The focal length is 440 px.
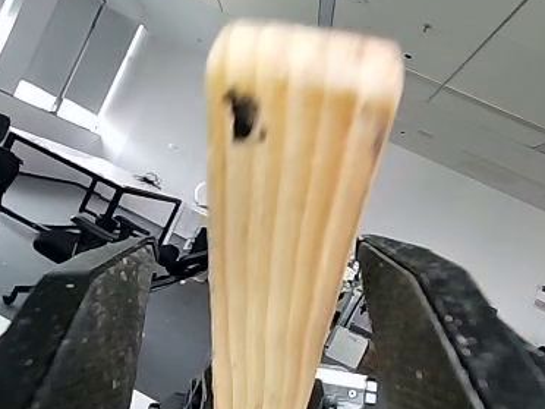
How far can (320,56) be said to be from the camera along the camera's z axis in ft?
0.223

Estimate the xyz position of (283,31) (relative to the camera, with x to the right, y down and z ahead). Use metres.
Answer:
(0.002, -0.026, 0.069)

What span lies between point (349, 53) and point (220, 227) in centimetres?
3.8

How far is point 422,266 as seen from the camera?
0.076 m

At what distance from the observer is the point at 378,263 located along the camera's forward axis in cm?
8.5

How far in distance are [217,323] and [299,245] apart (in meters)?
0.033

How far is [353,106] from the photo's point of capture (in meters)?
0.069

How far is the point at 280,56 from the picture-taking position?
0.067m

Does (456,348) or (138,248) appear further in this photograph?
(138,248)

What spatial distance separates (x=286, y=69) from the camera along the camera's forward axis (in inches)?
2.64

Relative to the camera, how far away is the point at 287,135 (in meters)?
0.072

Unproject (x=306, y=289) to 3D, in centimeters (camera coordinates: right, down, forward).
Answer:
(0.7, 1.7, 9.1)

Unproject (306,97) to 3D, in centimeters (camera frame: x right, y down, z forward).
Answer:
(0.5, -1.6, 6.9)

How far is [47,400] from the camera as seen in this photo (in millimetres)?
52

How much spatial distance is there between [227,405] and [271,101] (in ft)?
0.305

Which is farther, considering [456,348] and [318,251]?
[318,251]

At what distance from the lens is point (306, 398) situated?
12.1 cm

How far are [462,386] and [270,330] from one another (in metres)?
0.051

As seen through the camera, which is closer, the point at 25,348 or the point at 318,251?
the point at 25,348

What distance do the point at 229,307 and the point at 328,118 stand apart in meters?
0.049
